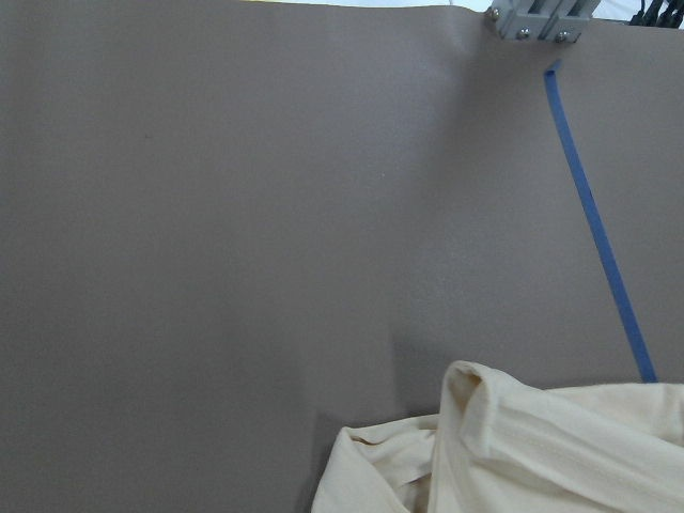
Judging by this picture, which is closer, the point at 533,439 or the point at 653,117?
the point at 533,439

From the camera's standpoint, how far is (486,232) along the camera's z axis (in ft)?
1.005

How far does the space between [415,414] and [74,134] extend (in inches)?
9.73

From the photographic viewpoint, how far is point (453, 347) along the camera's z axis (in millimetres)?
272

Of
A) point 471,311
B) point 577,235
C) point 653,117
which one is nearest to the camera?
point 471,311

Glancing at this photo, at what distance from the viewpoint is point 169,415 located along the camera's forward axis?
23.7 centimetres

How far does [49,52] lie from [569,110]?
0.349 meters

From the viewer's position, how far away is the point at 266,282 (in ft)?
0.889

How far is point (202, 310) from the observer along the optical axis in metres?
0.259

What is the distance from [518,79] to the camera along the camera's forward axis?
1.190 feet

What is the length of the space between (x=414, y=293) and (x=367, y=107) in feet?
0.432

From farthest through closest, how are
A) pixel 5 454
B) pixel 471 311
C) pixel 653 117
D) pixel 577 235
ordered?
pixel 653 117, pixel 577 235, pixel 471 311, pixel 5 454

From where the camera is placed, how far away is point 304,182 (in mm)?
300

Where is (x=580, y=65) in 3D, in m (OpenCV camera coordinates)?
(0.182, -0.148, 0.380)

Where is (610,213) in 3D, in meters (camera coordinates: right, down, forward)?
(0.177, -0.031, 0.328)

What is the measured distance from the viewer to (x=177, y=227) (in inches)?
10.83

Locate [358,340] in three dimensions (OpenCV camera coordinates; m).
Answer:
(0.009, 0.043, 0.266)

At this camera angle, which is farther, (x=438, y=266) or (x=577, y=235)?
(x=577, y=235)

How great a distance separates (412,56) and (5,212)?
0.898 feet

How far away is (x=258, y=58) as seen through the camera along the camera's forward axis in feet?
1.087

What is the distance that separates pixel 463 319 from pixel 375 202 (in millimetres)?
86

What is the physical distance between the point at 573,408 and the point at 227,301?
188 millimetres

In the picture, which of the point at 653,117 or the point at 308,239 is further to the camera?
the point at 653,117
